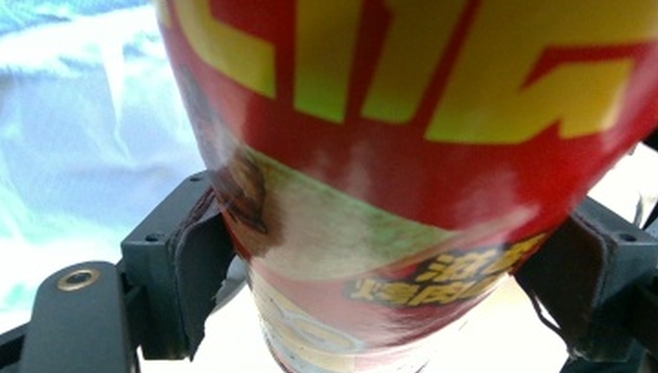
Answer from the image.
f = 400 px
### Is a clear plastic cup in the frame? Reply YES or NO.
NO

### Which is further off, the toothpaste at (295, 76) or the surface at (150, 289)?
no toothpaste visible

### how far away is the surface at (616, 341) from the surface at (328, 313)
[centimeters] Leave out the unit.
5.7

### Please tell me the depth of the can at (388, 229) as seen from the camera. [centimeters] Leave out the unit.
5.2

